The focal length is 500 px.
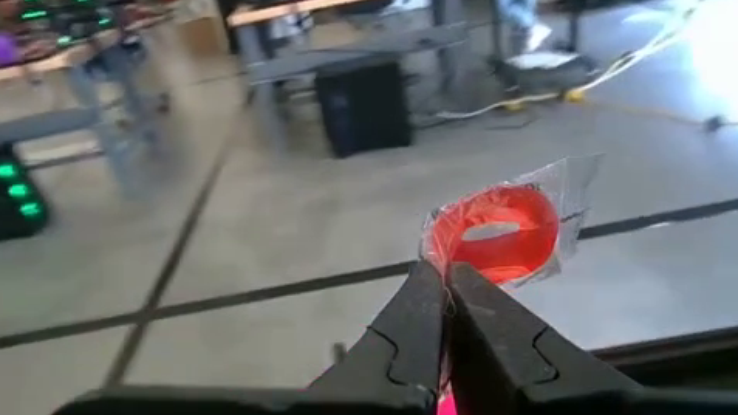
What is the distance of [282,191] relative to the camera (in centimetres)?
265.3

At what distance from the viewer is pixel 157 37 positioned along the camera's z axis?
4.441 meters

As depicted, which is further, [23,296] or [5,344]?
[23,296]

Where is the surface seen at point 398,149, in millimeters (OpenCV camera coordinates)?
(166, -328, 2824)

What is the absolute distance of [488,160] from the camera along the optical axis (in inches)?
99.49

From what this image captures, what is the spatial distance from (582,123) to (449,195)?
0.949 m

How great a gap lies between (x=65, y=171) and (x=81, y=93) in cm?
89.1

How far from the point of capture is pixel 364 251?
6.790 feet

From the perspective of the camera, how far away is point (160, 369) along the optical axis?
1.696 meters

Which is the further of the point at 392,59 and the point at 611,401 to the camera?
the point at 392,59

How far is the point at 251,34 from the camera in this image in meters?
2.793

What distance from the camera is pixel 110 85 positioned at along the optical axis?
133.27 inches

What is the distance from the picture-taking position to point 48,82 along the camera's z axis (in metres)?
3.066

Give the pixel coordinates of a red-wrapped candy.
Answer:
[498, 233]

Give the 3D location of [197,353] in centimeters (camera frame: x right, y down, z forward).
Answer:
(-59.0, 50.2, 173.1)

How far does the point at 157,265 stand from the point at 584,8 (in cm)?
401.1

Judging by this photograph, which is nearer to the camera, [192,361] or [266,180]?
[192,361]

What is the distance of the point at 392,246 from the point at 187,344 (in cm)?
84.8
